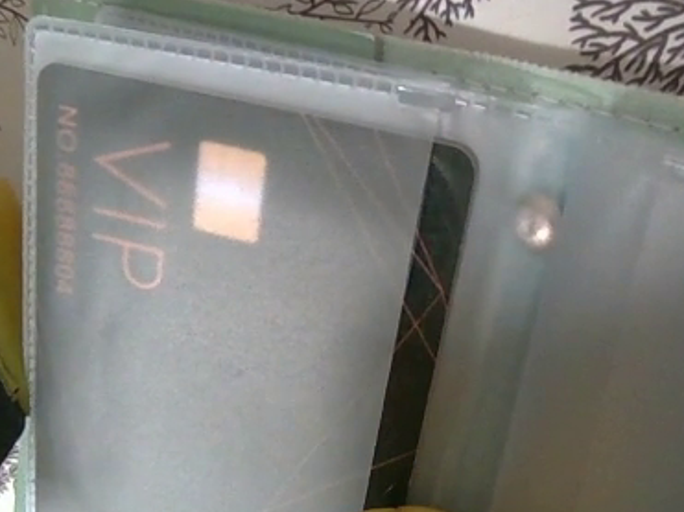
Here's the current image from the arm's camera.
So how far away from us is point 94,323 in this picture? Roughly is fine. 4 inches
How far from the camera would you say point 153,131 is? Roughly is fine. 4 inches
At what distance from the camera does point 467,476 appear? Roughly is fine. 3 inches
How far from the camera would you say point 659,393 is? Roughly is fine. 3 inches
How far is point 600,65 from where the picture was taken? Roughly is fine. 3 inches
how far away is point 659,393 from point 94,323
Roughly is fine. 3 inches
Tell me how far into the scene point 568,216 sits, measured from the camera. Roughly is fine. 3 inches
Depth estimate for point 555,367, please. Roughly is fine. 3 inches
